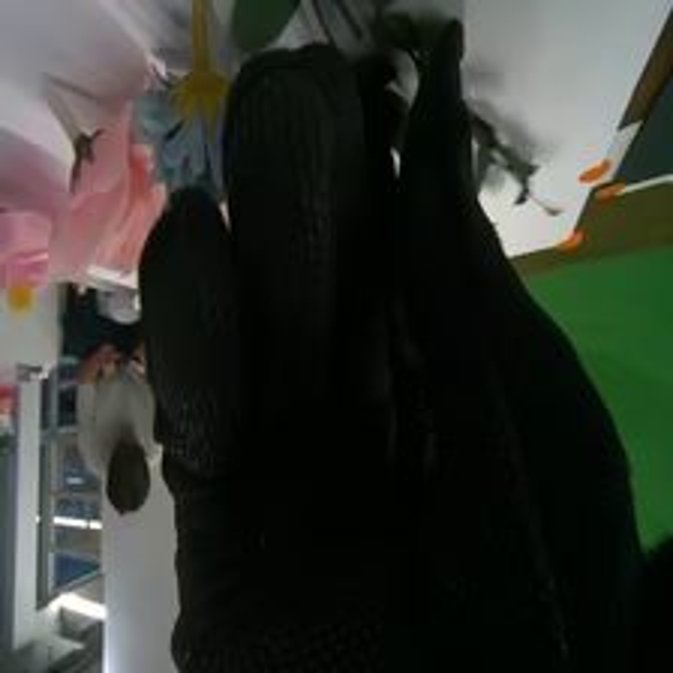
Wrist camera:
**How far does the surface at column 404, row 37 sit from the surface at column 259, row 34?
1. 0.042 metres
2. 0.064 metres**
1. 0.042 metres

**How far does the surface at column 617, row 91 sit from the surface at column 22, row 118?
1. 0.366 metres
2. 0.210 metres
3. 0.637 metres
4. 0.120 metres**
2. 0.210 metres

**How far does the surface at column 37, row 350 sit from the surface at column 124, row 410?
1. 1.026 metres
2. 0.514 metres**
2. 0.514 metres

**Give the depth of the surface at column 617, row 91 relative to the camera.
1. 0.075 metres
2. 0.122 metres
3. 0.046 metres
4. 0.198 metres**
2. 0.122 metres

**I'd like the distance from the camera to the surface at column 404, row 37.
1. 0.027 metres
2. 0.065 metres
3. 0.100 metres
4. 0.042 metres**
3. 0.100 metres

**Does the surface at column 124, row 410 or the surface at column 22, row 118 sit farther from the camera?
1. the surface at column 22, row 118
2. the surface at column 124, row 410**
2. the surface at column 124, row 410

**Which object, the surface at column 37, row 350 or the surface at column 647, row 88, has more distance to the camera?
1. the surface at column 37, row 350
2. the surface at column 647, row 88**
1. the surface at column 37, row 350

